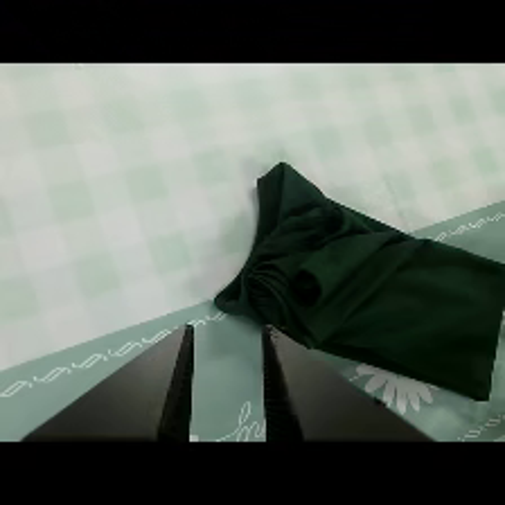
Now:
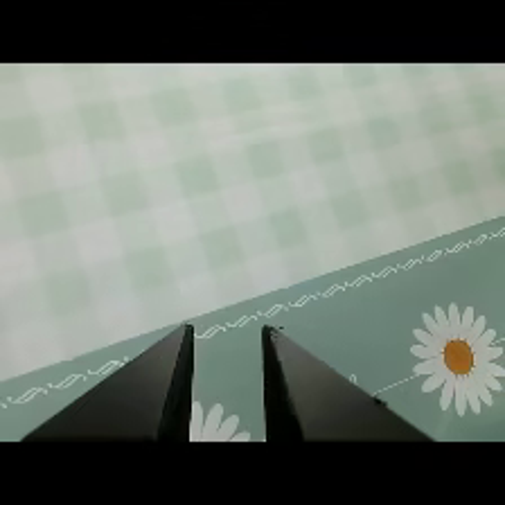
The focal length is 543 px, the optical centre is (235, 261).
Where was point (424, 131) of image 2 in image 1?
[365, 142]
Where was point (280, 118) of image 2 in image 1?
[226, 128]
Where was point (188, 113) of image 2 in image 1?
[135, 123]
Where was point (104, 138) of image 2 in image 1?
[51, 146]
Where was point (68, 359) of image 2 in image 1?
[13, 367]
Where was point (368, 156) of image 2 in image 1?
[312, 165]
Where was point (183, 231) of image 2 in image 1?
[130, 237]
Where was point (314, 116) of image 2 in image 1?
[259, 126]
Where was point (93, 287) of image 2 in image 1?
[39, 294]
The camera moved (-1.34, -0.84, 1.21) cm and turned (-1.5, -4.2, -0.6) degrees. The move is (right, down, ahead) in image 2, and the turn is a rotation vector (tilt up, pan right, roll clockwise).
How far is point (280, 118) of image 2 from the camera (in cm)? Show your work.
In image 1: (226, 128)
Lens distortion: small
With the camera's turn undone = (226, 128) rotated by (1.5, 4.2, 0.6) degrees = (267, 113)
Parallax in x = 267 - 280 = -13 px
Pixels from centre = 267 - 235 = 32 px
Depth = (focal length · move right - pixels from centre · move ahead) / parallax = (543 · (-1.34) - 32 · 1.21) / (-13) = (-727.62 - 38.72) / (-13) = -766.34 / (-13) = 58.9 cm
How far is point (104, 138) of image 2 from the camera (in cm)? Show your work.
In image 1: (51, 146)
Lens distortion: small
With the camera's turn undone = (51, 146) rotated by (1.5, 4.2, 0.6) degrees = (95, 132)
Parallax in x = 95 - 104 = -9 px, too small to triangulate
Estimated depth ≈ 53.3 cm
